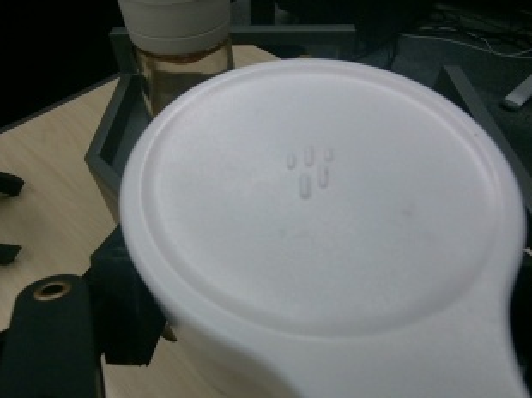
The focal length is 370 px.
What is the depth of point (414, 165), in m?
0.08
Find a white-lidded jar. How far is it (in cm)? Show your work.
Location: (318, 218)
Endpoints: (122, 228), (524, 228)
Span in pixels = 524 − 122 = 402 px
True span ≈ 7.7 cm
Depth = focal length × true span / span in pixels = 370 × 7.7 / 402 = 7.1 cm
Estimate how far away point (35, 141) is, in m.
0.49
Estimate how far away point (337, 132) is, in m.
0.09
